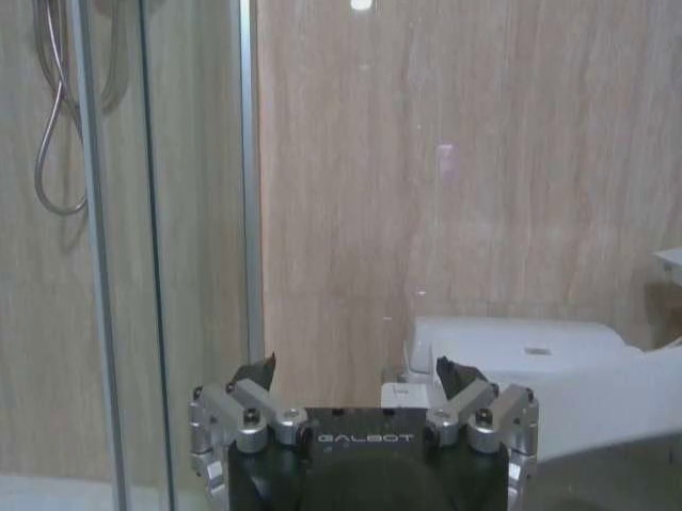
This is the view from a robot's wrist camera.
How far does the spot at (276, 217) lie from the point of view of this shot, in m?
0.880 m.
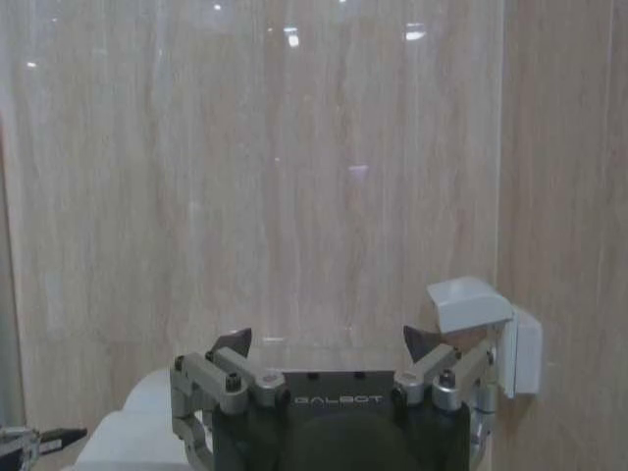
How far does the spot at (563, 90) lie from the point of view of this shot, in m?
0.444 m.
